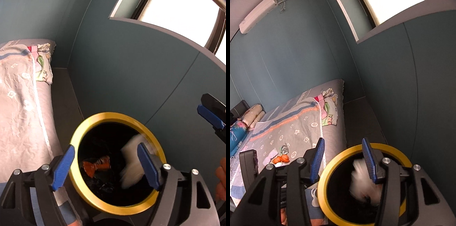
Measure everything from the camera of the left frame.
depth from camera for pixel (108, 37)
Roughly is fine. 59 centimeters
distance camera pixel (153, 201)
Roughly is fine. 18 centimeters
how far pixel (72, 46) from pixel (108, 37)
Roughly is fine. 99 centimeters
